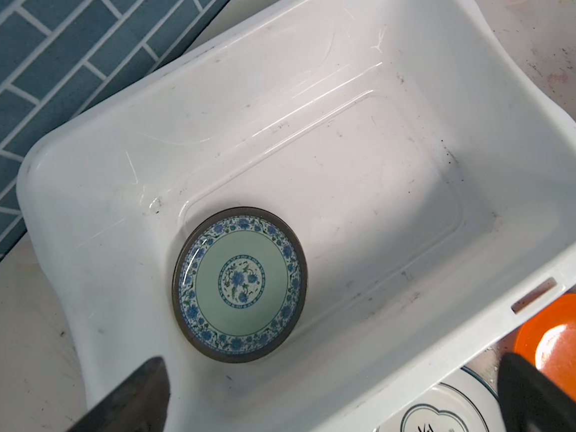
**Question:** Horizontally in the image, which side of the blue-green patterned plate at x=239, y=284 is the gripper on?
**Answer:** right

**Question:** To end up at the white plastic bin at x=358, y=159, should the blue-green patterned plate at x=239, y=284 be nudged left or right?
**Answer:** right

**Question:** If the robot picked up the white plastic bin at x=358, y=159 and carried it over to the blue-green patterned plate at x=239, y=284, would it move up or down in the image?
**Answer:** down

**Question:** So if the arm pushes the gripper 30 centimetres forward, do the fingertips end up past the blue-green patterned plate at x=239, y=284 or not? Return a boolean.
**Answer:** true

